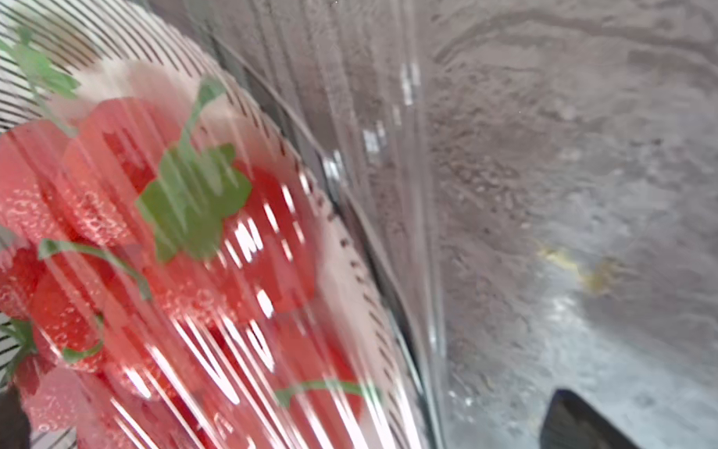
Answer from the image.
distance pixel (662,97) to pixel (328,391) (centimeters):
8.2
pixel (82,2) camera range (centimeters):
11.0
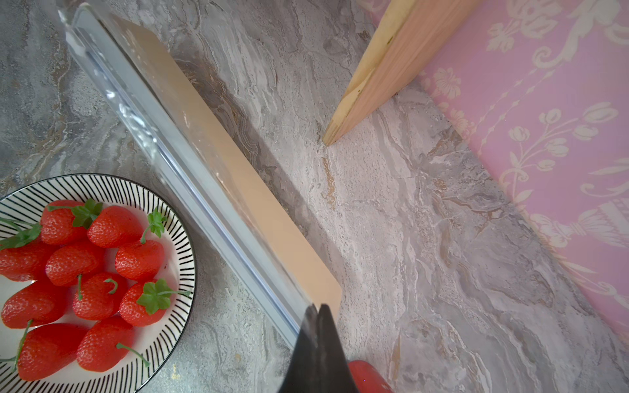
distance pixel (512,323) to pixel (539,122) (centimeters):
26.9
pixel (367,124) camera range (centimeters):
33.9
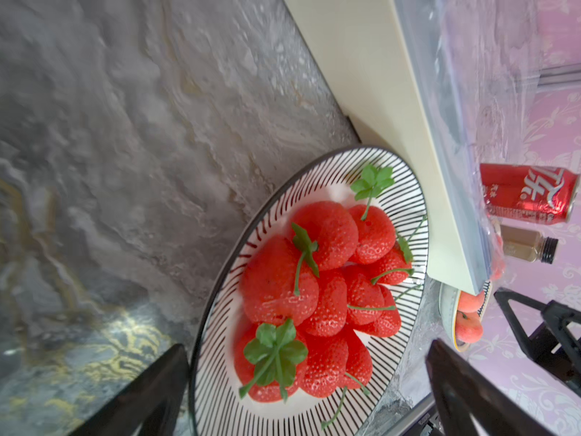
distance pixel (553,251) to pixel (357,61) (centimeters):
48.6
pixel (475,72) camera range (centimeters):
30.1
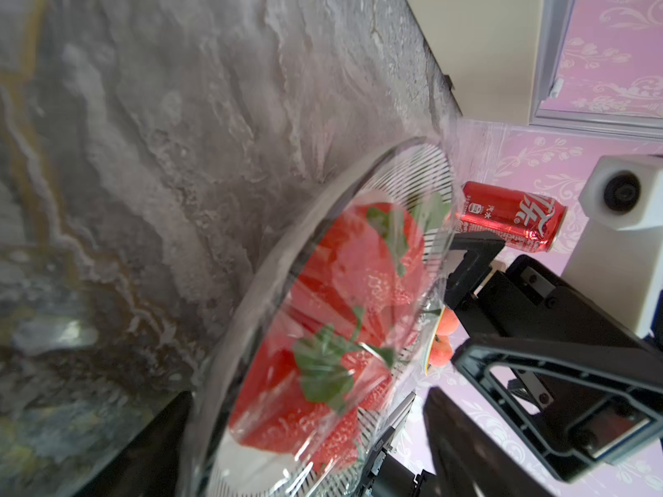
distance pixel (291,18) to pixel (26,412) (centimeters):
12.5
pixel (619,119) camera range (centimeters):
66.0
